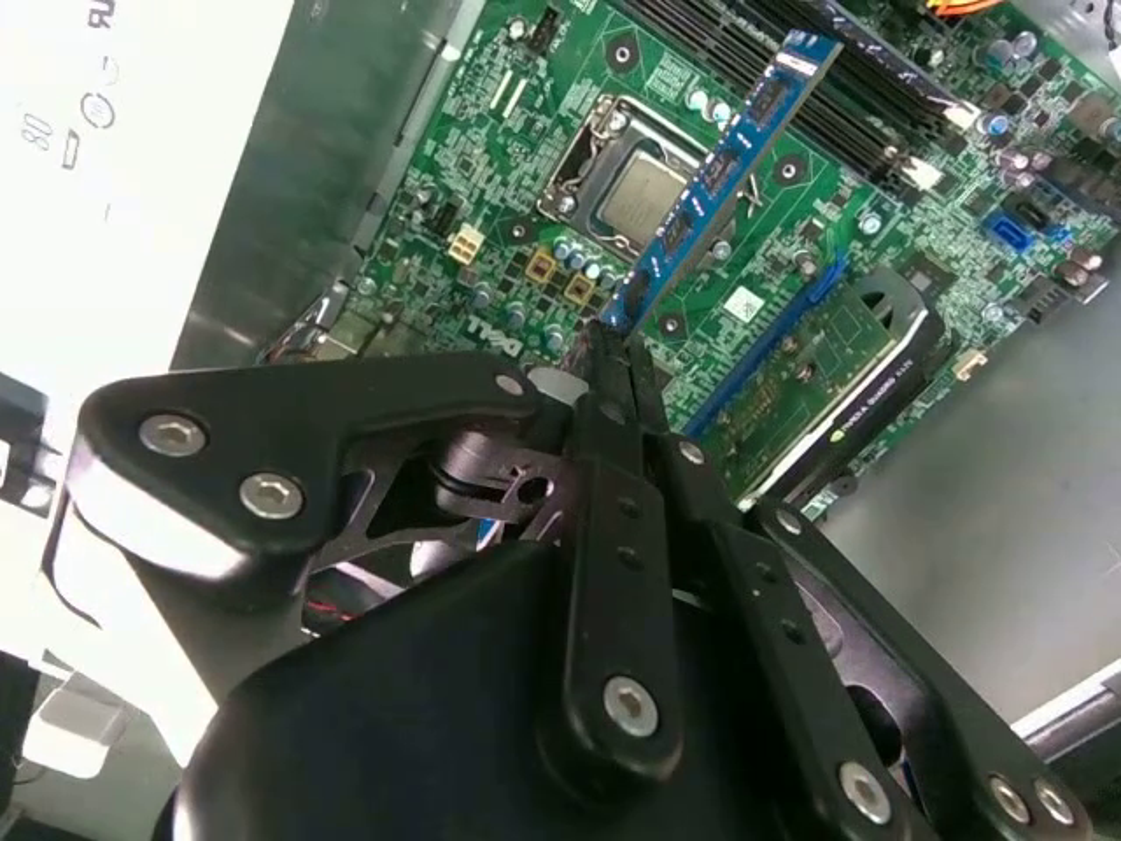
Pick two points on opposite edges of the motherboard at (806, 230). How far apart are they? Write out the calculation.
Physical size ≈ 25.2 cm
Opposite edges: (438, 101), (1050, 316)
Size in pixels = √((1050 - 438)² + (316 - 101)²) = 649 px
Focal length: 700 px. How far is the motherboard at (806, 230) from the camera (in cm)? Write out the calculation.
Distance = focal length · physical size / size in pixels = 700 · 25.2 / 649 = 27.2 cm
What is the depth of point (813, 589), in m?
0.112
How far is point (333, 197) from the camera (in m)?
0.222
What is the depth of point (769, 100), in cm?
17.5
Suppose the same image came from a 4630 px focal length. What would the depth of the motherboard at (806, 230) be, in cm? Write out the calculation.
Distance = focal length · physical size / size in pixels = 4630 · 25.2 / 649 = 179.8 cm
